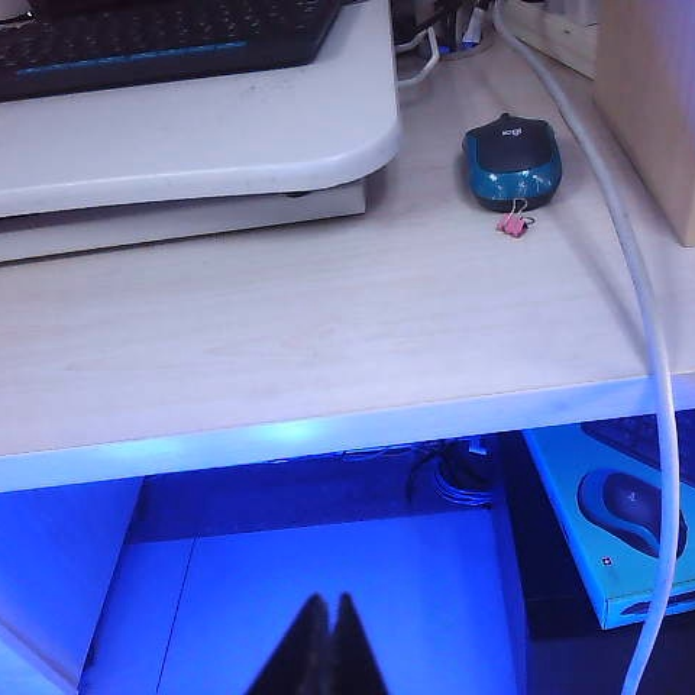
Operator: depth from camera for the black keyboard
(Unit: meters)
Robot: 0.485 meters.
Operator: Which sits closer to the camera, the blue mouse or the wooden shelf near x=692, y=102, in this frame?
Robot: The wooden shelf.
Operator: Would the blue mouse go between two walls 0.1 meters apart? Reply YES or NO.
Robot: YES.
